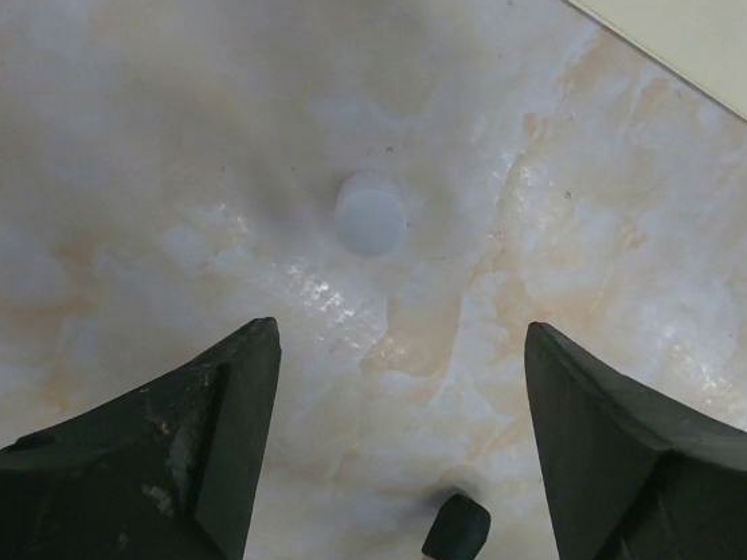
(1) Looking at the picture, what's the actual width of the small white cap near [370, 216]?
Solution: In reality, the small white cap near [370, 216] is 0.019 metres wide.
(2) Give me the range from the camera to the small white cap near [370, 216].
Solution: Measured from the camera, the small white cap near [370, 216] is 0.158 metres away.
